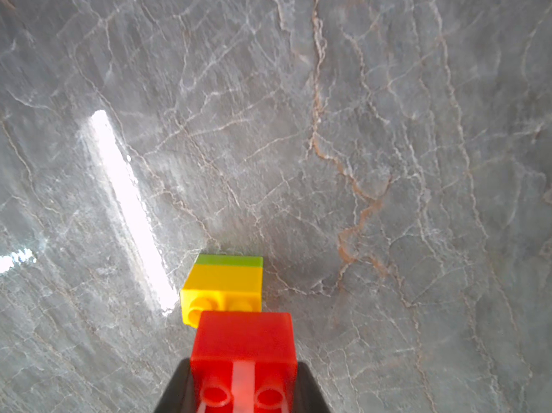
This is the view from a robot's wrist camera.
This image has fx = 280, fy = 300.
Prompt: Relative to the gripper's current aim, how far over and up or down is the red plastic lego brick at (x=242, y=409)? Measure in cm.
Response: Translate 0.0cm left and 0.2cm down.

